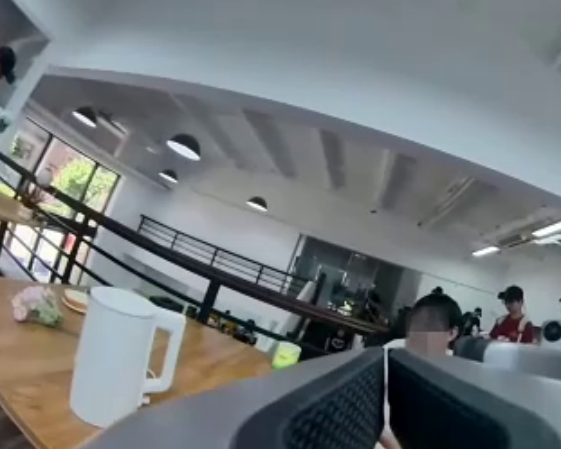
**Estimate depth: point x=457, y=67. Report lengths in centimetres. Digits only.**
157.4

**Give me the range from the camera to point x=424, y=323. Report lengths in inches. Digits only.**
35.9

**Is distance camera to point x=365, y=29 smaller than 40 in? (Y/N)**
N.

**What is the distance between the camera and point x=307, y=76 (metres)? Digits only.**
1.840

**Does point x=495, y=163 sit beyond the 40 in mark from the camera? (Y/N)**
Y.

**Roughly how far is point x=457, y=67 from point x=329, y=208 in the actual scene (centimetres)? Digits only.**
469.1

